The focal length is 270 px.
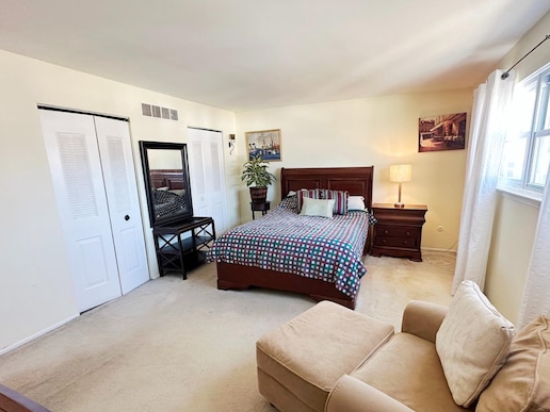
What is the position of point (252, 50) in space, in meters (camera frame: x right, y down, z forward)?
(-0.19, -1.33, 2.44)

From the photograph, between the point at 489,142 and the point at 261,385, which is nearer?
the point at 261,385

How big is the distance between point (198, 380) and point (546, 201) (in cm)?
230

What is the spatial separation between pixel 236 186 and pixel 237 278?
2.60 meters

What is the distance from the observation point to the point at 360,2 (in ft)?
5.75

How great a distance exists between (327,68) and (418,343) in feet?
8.78

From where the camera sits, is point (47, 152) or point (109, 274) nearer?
point (47, 152)

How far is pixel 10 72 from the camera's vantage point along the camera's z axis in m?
2.38

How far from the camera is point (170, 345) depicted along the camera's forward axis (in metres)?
2.21

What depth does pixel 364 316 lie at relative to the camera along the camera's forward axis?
167 cm

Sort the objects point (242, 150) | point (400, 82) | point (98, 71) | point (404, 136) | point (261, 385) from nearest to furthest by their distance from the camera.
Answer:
point (261, 385) < point (98, 71) < point (400, 82) < point (404, 136) < point (242, 150)

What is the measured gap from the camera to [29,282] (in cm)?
242

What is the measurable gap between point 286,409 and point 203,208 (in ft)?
11.5

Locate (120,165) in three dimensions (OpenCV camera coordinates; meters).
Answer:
(-1.75, -0.45, 3.25)

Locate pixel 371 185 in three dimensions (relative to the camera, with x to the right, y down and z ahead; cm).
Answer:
(154, -31, 430)

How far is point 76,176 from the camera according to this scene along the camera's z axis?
111 inches

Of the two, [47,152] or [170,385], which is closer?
[170,385]

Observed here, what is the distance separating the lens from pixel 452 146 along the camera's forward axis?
3847 millimetres

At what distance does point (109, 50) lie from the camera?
2.38 meters

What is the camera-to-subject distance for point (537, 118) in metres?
2.05

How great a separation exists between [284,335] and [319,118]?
3.84m

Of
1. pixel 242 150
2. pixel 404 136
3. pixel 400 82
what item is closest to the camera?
pixel 400 82

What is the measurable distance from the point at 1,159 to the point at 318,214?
128 inches
